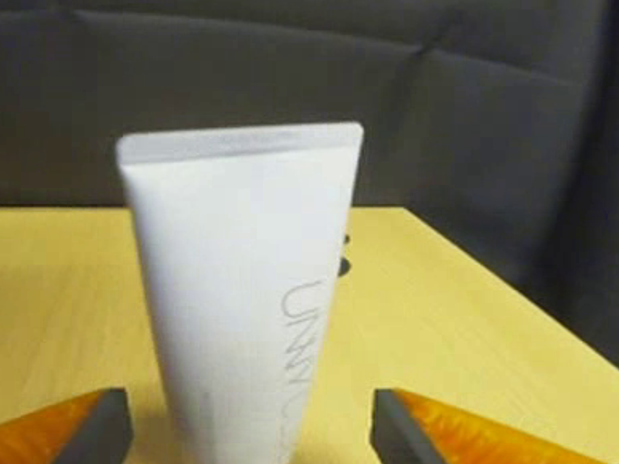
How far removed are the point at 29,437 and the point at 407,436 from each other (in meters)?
0.100

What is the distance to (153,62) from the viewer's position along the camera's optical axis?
361mm

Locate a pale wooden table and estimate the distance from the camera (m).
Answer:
(26, 297), 0.281 m

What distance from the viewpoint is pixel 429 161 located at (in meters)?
0.514

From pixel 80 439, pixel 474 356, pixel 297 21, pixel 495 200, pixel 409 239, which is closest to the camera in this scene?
pixel 80 439

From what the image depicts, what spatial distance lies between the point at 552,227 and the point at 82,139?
623 mm

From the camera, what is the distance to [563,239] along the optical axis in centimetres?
61.9

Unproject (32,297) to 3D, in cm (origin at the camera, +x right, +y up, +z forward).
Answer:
(-18.4, -5.0, 28.2)

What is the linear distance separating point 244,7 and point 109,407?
1.170 ft

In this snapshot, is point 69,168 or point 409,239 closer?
point 69,168

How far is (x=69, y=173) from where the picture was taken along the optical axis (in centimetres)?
39.6

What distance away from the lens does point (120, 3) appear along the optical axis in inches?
12.58

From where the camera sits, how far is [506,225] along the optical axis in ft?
2.027

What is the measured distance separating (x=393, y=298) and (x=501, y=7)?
362mm

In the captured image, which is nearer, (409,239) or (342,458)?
(342,458)

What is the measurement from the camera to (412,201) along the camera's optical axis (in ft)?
1.792

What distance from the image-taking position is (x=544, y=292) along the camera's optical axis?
0.654 metres

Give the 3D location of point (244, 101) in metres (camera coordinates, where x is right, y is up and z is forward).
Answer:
(-0.055, 0.131, 0.410)
